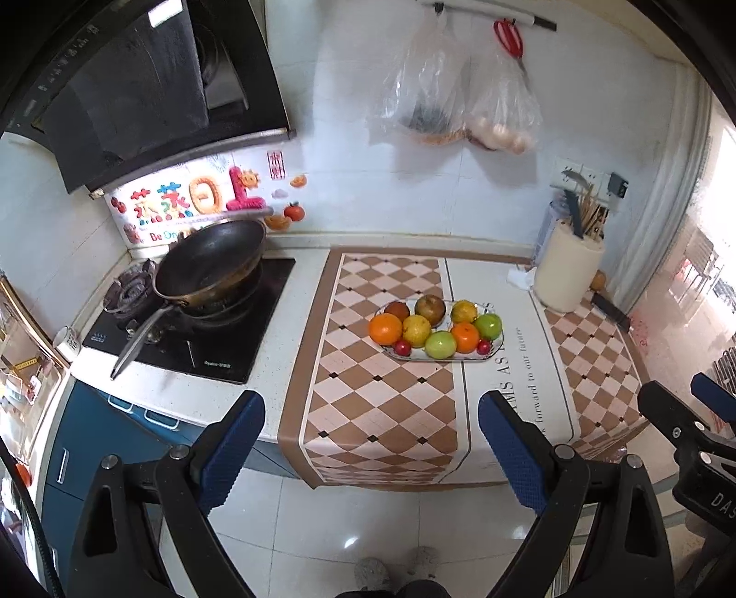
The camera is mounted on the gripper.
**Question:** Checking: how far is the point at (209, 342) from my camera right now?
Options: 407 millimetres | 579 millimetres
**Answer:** 579 millimetres

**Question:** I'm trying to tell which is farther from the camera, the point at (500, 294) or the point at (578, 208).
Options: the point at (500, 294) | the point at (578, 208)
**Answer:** the point at (500, 294)

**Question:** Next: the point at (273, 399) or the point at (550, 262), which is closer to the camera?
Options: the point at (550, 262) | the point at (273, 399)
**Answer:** the point at (273, 399)

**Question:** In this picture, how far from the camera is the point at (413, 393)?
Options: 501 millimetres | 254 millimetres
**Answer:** 501 millimetres

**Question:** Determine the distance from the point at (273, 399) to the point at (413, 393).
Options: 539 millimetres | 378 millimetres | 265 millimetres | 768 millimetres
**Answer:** 265 millimetres

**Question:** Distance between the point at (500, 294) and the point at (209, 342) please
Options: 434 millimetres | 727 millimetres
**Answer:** 727 millimetres

